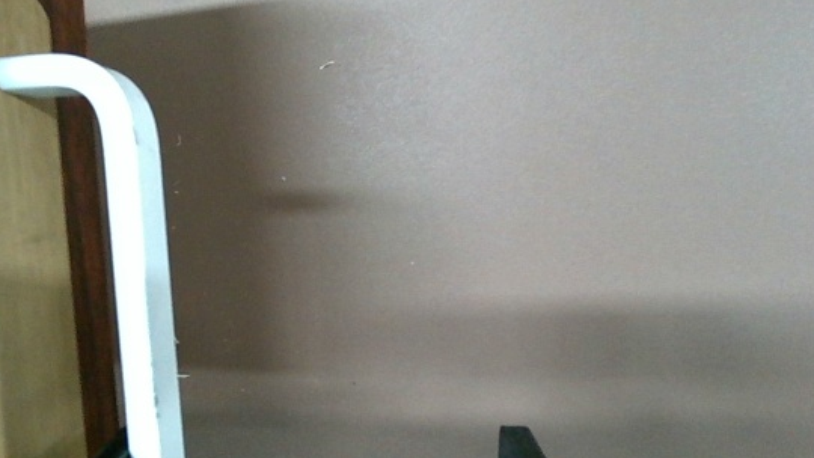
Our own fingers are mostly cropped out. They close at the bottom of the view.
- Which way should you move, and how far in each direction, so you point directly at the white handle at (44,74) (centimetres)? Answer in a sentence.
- The sideways and vertical offset from the gripper's axis to the white handle at (44,74) is 5.9 cm left and 9.7 cm up.
